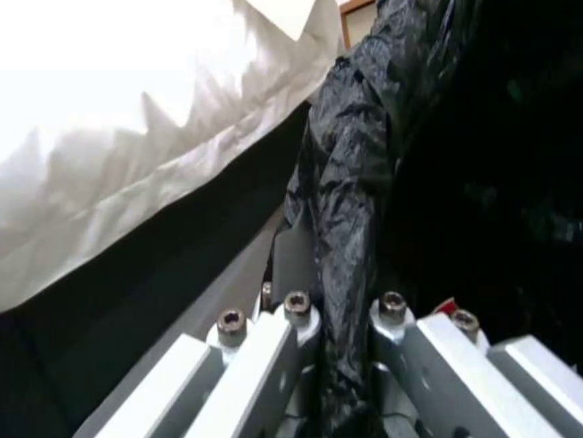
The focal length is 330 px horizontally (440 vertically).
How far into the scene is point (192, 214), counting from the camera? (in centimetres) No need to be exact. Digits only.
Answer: 48
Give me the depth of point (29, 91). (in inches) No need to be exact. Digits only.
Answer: 11
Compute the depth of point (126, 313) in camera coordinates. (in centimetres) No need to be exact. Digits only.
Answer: 40
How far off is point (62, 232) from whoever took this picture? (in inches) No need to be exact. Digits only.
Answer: 12
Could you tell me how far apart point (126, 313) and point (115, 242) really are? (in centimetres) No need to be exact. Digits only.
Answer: 7
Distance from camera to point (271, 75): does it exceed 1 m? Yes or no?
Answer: no
